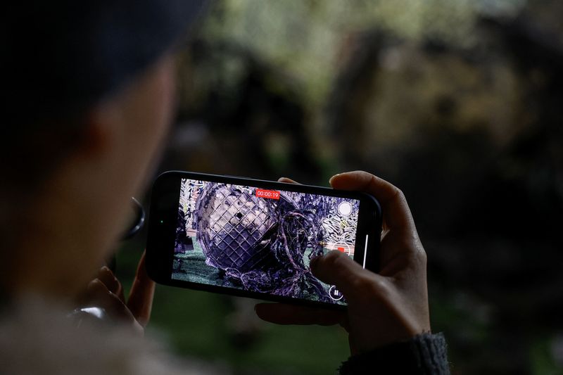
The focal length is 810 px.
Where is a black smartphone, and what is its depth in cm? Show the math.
Position in the image: (256, 235)
Edge pixels: (148, 231), (378, 241)
Span in pixels = sqrt((378 - 148)**2 + (241 - 231)**2) = 230 px
True span ~ 14.3 cm
Depth = focal length * true span / span in pixels = 810 * 14.3 / 230 = 50.4 cm
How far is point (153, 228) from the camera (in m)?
0.51
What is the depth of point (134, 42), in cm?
31.4
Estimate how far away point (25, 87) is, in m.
0.31
